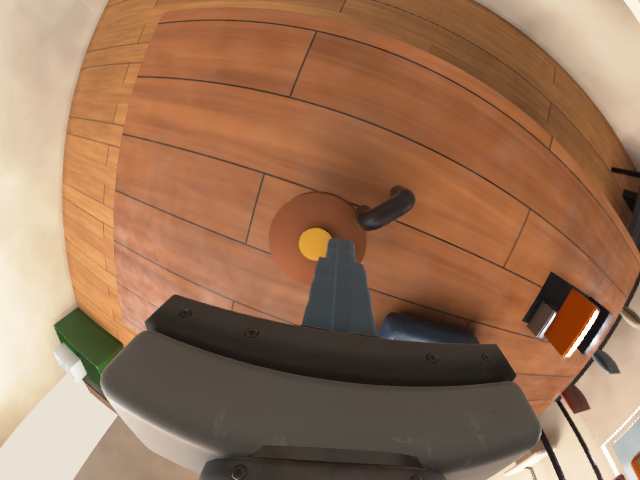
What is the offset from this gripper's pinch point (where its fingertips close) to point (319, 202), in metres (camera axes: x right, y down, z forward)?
(-0.017, -0.046, 0.023)

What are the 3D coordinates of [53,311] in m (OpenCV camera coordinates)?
(-2.494, 0.669, 1.208)

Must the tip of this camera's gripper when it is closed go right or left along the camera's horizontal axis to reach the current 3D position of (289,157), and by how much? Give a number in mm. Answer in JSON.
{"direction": "left", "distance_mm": 53}

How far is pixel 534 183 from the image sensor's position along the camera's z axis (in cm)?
25.2

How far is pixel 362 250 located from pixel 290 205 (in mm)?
84

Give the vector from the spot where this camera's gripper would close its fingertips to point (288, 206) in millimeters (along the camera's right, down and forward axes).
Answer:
(-47, -43, 27)

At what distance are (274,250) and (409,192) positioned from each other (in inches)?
5.71

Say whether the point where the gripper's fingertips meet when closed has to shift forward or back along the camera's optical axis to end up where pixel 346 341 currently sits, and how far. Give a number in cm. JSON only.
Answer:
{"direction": "back", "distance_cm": 13.5}

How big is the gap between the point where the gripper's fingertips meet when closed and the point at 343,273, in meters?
0.065

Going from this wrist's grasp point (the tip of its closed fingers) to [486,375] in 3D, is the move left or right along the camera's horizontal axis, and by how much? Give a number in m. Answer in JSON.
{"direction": "right", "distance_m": 0.039}

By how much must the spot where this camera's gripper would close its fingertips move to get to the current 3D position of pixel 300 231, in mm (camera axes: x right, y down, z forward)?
(-36, -19, 34)

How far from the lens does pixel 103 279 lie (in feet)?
4.398

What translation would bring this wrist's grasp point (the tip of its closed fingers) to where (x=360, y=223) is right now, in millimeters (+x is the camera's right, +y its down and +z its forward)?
(18, -24, -4)

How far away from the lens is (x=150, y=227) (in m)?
0.331

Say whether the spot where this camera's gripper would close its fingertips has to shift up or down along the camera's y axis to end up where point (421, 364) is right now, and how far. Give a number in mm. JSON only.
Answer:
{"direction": "down", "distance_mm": 28}

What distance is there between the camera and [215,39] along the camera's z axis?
0.234 metres

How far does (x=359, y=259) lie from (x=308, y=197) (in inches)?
3.17

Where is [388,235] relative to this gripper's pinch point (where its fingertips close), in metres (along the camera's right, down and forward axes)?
(0.070, -0.016, 0.092)

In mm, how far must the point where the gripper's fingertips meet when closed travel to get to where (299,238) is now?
53

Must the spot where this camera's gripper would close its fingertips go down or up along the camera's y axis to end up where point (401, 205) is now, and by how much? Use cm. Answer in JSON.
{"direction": "up", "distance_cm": 3.8}
